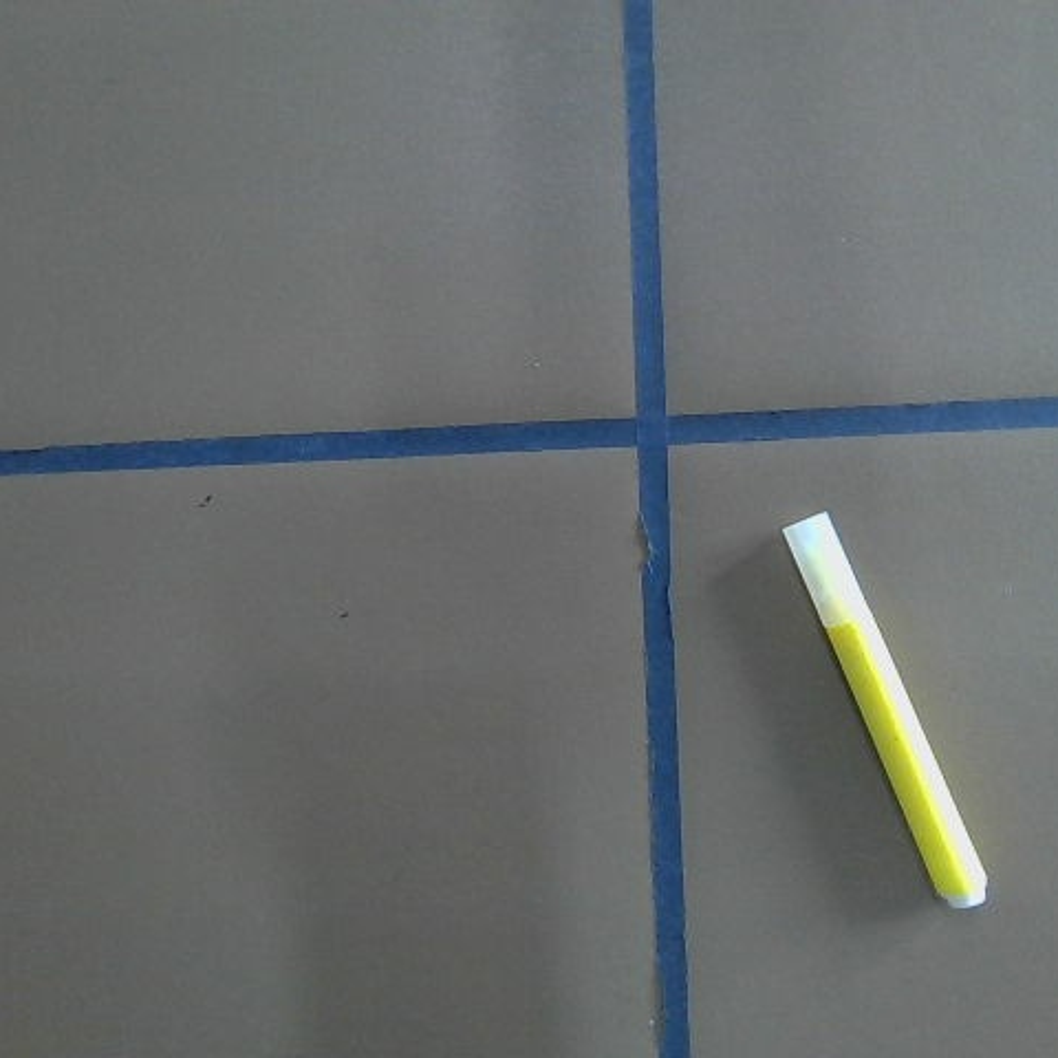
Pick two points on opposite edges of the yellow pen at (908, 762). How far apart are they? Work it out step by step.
Actual size ~ 13.3 cm
Endpoints: (804, 521), (972, 908)
Apparent size = sqrt((972 - 804)**2 + (908 - 521)**2) = 422 px
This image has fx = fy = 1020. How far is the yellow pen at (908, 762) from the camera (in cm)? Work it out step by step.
Distance = focal length * actual size / apparent size = 1020 * 13.3 / 422 = 32.1 cm
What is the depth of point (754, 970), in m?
0.337
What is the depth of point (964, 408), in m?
0.341
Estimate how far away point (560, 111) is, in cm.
35.9
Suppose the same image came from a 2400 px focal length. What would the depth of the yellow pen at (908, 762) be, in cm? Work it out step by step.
Distance = focal length * actual size / apparent size = 2400 * 13.3 / 422 = 75.6 cm
